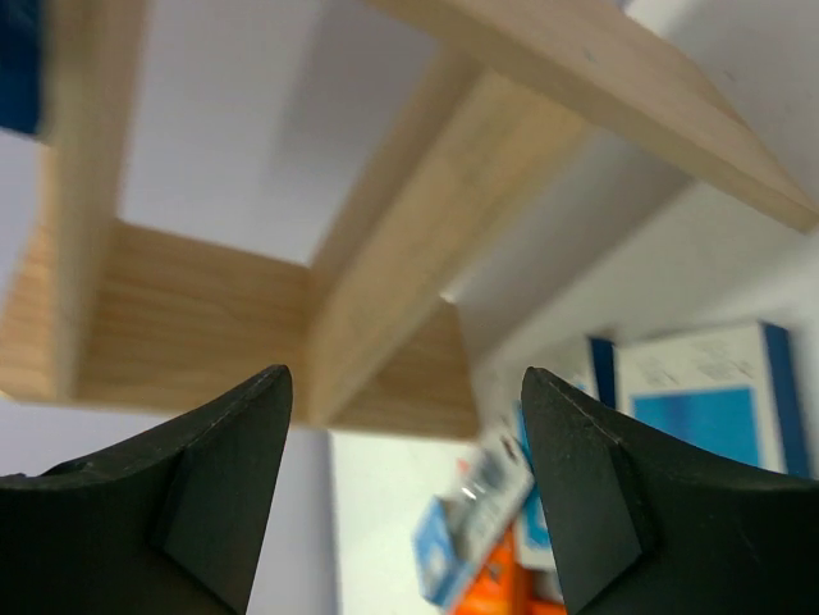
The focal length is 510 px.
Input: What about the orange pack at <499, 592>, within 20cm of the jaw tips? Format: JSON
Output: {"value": false}
